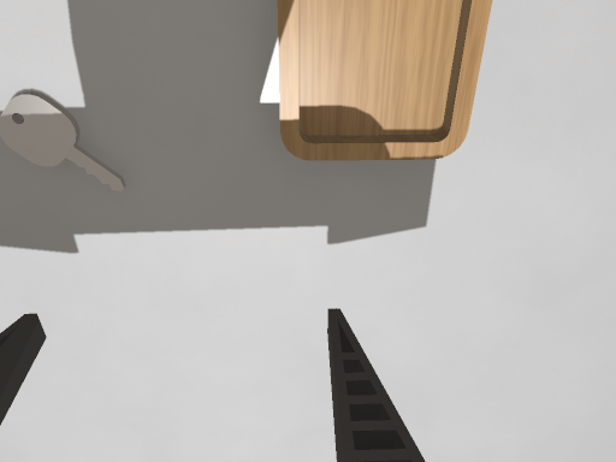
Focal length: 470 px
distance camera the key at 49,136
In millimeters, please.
Looks like 170 millimeters.
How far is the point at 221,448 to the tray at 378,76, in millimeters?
roughly 220 millimeters
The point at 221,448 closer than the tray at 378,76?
no
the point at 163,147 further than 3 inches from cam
yes
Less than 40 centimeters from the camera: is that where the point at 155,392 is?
yes
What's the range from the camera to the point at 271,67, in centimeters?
Approximately 16.5 centimeters.
